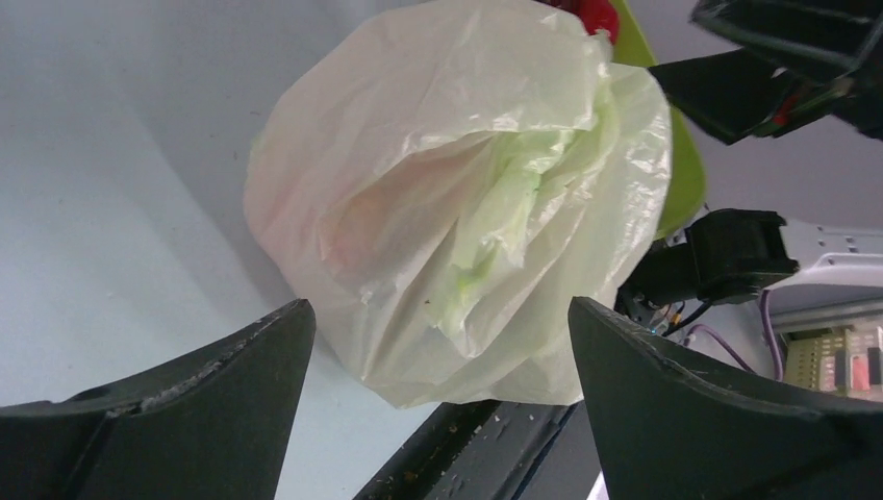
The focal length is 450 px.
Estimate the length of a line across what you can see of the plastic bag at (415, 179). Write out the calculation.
Physical size ≈ 19.6 cm
Edge pixels: (271, 115), (627, 275)
Size in pixels = √((627 − 271)² + (275 − 115)²) = 390 px
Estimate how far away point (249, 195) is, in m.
0.241
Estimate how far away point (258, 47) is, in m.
0.324
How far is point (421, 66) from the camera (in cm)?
19.1
